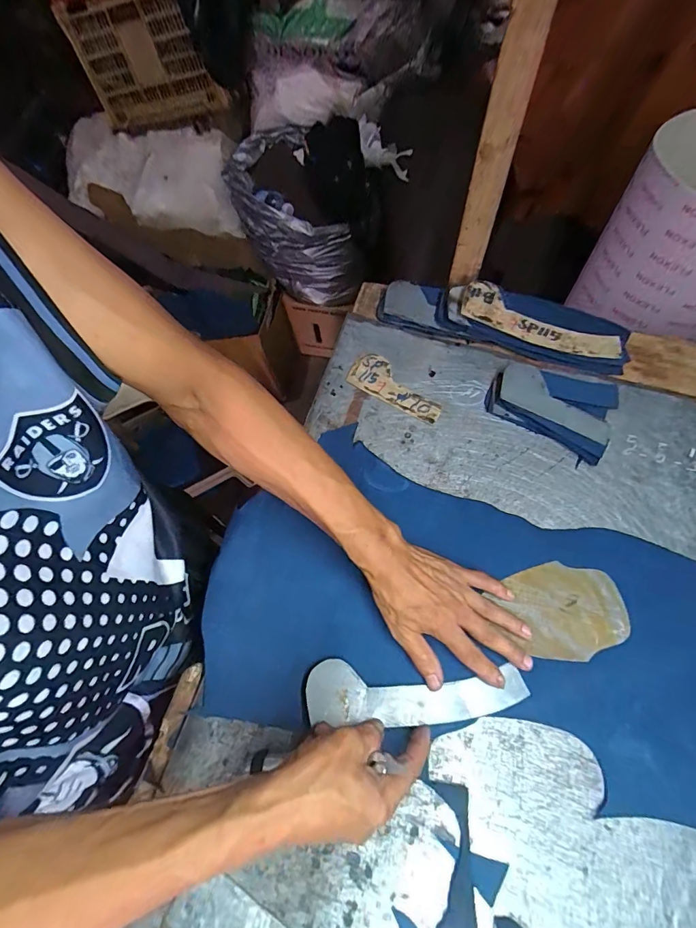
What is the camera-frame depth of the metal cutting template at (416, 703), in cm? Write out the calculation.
Opposite edges: (303, 690), (530, 695)
Real span across the line of sight ≈ 21.3 cm
Apparent span = √((530 − 303)² + (695 − 690)²) = 227 px
Focal length ≈ 410 px
Distance = focal length × real span ÷ apparent span = 410 × 21.3 ÷ 227 = 38.5 cm
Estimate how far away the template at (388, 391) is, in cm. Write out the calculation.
Opposite edges: (352, 366), (441, 411)
Real span across the line of sight ≈ 12.9 cm
Apparent span = √((441 − 352)² + (411 − 366)²) = 100 px
Distance = focal length × real span ÷ apparent span = 410 × 12.9 ÷ 100 = 52.9 cm
